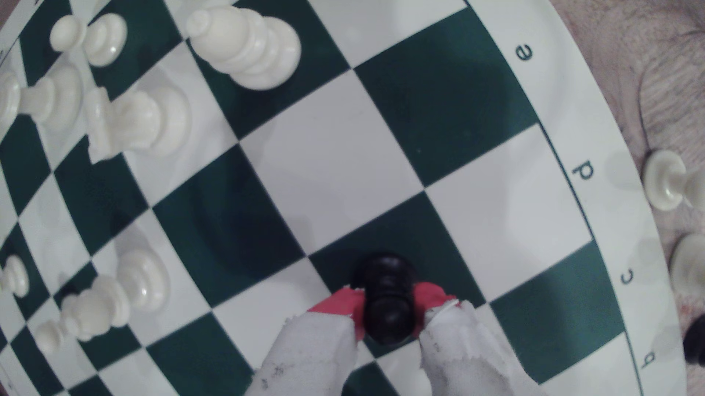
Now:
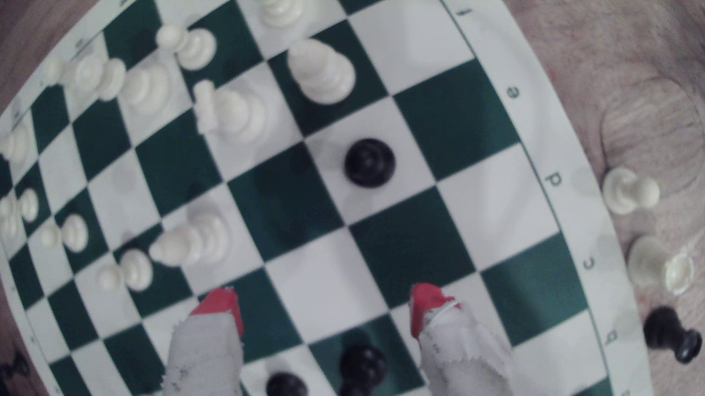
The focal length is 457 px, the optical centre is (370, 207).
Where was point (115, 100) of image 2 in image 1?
[30, 117]
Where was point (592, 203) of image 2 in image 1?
[632, 199]
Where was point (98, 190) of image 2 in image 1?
[29, 225]
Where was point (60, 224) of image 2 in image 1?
[3, 266]
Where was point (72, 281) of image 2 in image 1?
[25, 328]
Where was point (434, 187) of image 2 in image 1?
[422, 194]
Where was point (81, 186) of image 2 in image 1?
[13, 222]
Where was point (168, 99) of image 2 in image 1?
[80, 107]
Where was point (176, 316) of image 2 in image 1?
[127, 369]
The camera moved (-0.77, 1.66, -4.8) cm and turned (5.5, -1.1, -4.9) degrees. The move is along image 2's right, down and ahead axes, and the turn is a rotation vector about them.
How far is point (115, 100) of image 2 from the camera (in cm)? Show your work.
In image 1: (30, 117)
Lens distortion: too large to triangulate
Depth by eye ≈ 18.0 cm
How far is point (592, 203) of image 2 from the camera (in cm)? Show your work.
In image 1: (632, 199)
Lens distortion: too large to triangulate
Depth by eye ≈ 16.0 cm
